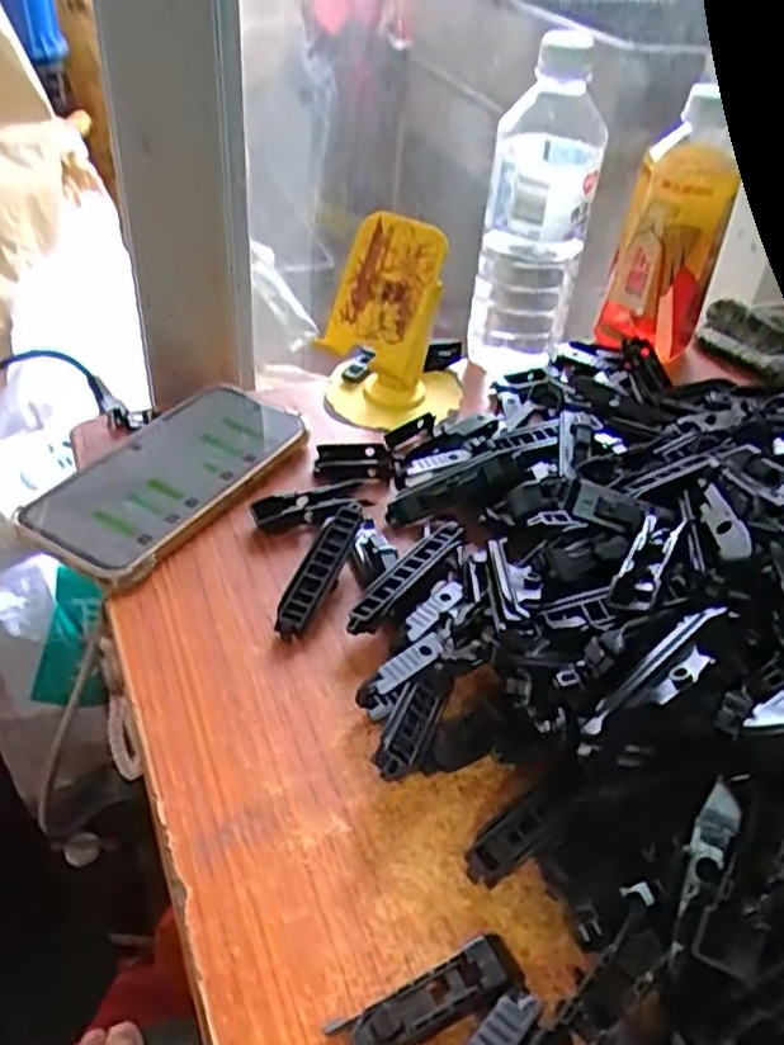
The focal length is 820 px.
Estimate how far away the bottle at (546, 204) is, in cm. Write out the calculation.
Endpoints: (577, 30), (498, 376)
Real span ≈ 24.1 cm
Apparent span = √((577 - 498)² + (376 - 30)²) = 355 px
Distance = focal length × real span / apparent span = 820 × 24.1 / 355 = 55.7 cm
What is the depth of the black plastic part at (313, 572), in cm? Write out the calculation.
Endpoints: (358, 506), (280, 638)
Real span ≈ 7.7 cm
Apparent span = √((358 - 280)² + (638 - 506)²) = 153 px
Distance = focal length × real span / apparent span = 820 × 7.7 / 153 = 41.3 cm
